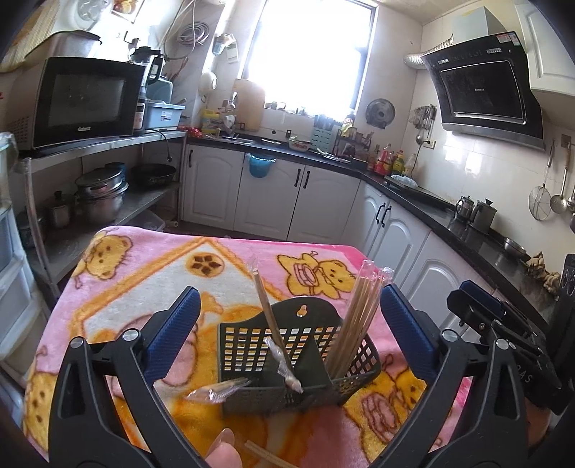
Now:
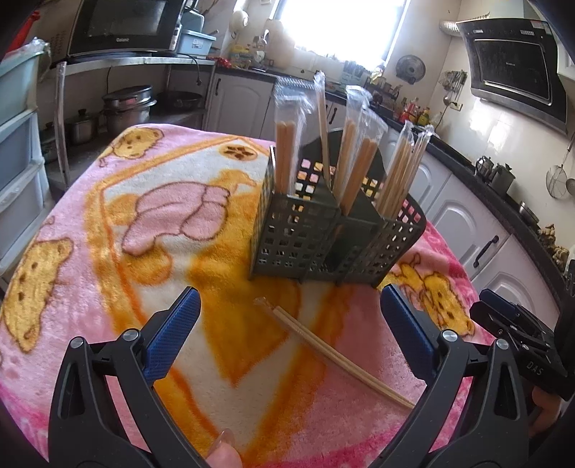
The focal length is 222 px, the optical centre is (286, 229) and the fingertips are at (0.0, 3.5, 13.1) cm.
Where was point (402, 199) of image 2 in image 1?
[361, 337]
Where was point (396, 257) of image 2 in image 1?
[359, 384]
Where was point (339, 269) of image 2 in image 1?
[304, 401]
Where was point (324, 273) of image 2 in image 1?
[290, 404]
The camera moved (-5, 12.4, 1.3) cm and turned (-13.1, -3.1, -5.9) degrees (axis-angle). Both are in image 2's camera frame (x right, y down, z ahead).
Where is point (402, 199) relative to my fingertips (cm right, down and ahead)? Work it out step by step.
Same point in image 1: (361, 337)
Lens distortion: too large to triangulate
Depth by eye ≈ 24.3 cm
Right of the camera ≈ 14.1 cm
Down from the camera ≈ -3.7 cm
Offset = (right, down, depth) - fingertips = (14.1, -3.7, 24.3) - (0.0, 3.5, 13.1) = (14.1, -7.2, 11.2) cm
Is that point where the fingertips would close? no
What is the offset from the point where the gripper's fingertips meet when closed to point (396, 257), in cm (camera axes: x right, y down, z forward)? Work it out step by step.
Same point in image 1: (359, 384)
Lens distortion: too large to triangulate
Depth by eye ≈ 24.5 cm
Right of the camera ≈ 13.3 cm
Down from the camera ≈ 3.3 cm
Offset = (right, down, depth) - fingertips = (13.3, 3.3, 24.5) - (0.0, 3.5, 13.1) = (13.3, -0.2, 11.4) cm
Is that point where the fingertips would close? no
